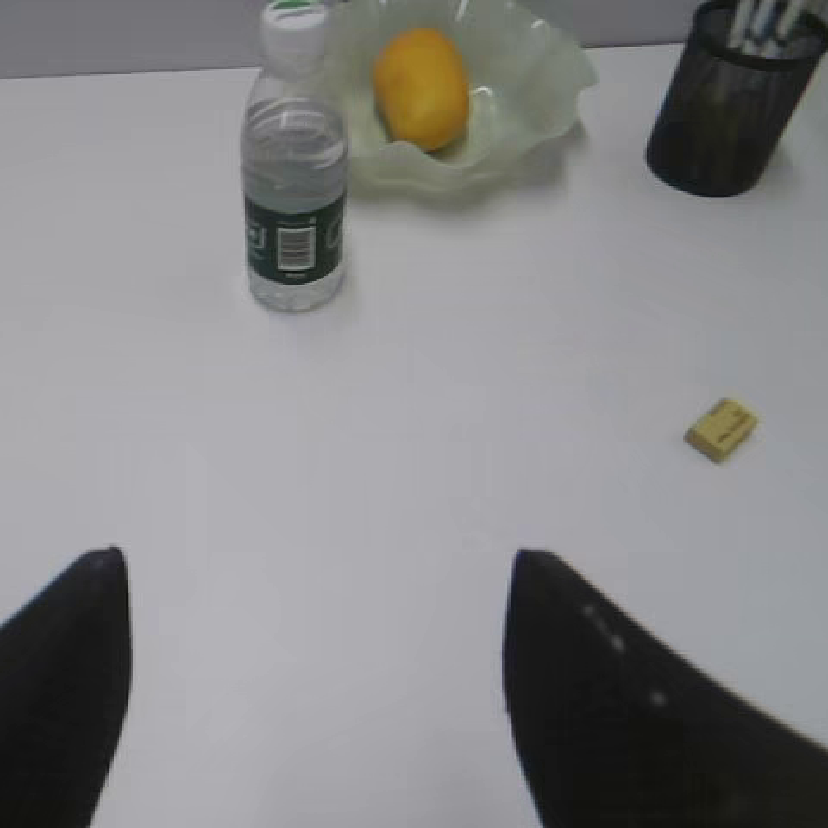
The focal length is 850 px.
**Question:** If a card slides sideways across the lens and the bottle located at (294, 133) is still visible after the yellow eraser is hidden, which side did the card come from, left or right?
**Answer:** right

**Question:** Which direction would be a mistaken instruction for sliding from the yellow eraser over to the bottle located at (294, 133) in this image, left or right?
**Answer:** right

